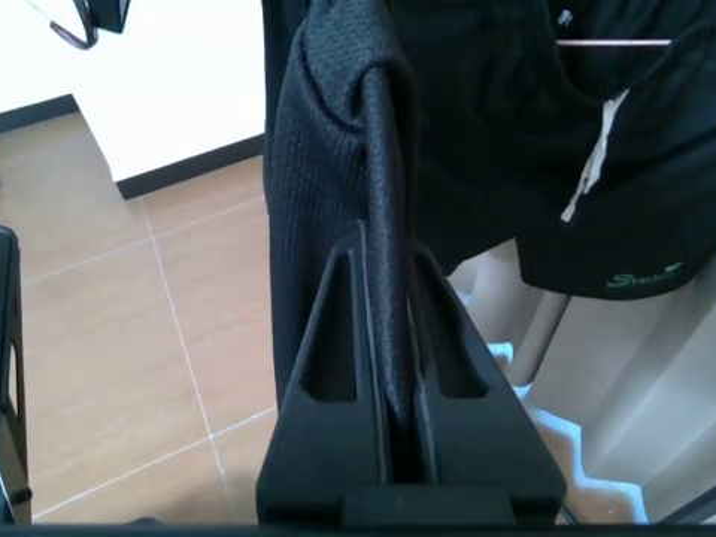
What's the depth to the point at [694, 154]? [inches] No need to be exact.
Approx. 20 in

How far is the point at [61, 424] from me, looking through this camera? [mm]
Approx. 1216 mm

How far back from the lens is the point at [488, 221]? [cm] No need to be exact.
Approx. 63 cm

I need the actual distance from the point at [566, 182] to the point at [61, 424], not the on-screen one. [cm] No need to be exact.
Approx. 130 cm

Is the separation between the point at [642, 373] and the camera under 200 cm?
Yes

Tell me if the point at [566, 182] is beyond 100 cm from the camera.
No

